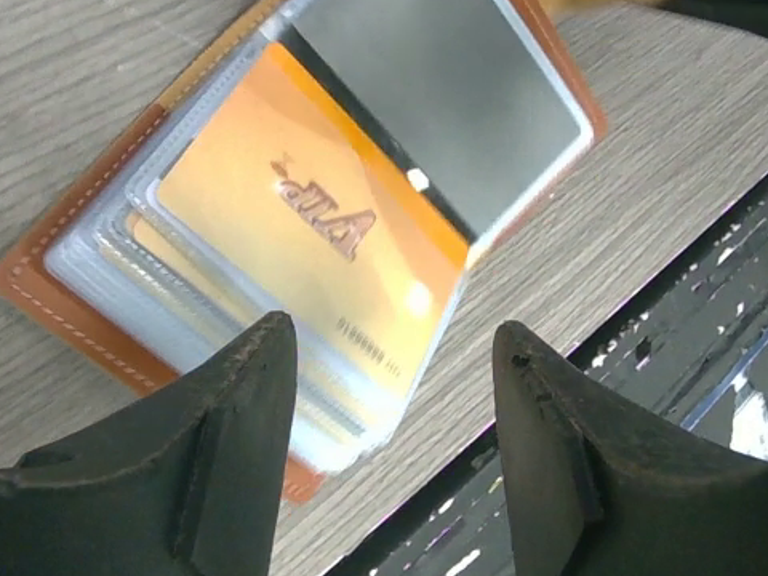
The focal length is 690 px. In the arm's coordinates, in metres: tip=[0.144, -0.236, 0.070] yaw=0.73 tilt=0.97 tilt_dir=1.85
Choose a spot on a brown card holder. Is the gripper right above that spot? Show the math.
Brown card holder: pixel (23, 280)
Going straight down, the gripper lands at: (322, 315)
Offset right in the image: about -0.066 m
Offset up in the image: about 0.010 m
Image right, in the arm's axes = (cos(yaw), sin(yaw)) = (cos(0.73), sin(0.73)) = (0.745, 0.667)
Image up, in the arm's axes = (-sin(yaw), cos(yaw)) = (-0.667, 0.745)
Move = offset right * image right + offset up * image up = -0.066 * (0.745, 0.667) + 0.010 * (-0.667, 0.745) = (-0.056, -0.037) m
Target = tip + move = (0.144, -0.236) + (-0.056, -0.037) = (0.088, -0.273) m
Length of the move = sqrt((-0.056)^2 + (-0.037)^2) = 0.067 m
Lined up (within 0.02 m)? 0.067 >= 0.02, so no
